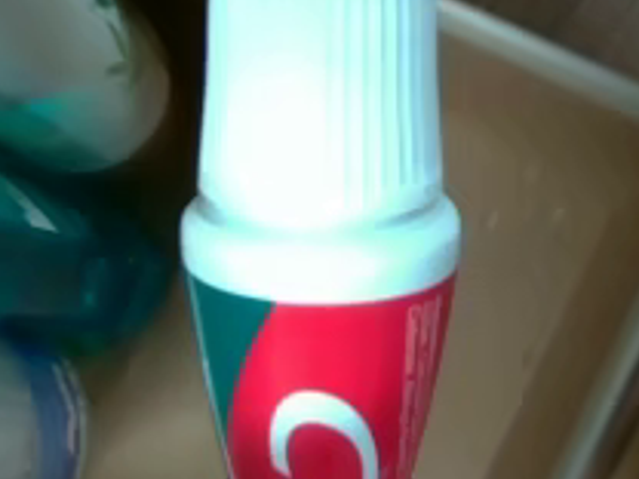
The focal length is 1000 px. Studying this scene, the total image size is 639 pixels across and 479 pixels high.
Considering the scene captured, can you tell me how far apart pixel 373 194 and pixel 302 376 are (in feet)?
0.043

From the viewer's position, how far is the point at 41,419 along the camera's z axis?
0.249 meters

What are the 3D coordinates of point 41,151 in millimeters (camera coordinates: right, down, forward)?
(-62, -20, 223)

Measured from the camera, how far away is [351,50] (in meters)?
0.066

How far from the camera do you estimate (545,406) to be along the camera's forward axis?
268 mm

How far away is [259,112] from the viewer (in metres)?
0.067

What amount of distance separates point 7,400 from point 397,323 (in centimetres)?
18.0

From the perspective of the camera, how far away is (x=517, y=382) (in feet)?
0.885

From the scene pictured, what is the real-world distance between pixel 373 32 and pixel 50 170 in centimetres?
18.2

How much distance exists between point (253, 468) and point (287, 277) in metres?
0.016

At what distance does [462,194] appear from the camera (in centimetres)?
27.6

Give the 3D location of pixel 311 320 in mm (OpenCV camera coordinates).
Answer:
(-1, 5, 67)

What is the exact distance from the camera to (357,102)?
0.066 m

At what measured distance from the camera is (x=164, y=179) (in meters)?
0.283

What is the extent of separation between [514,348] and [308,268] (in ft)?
0.697

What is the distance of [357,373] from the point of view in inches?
2.71

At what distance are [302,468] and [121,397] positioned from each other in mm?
220

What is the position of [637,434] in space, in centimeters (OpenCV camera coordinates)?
(8.4, 5.1, 26.6)
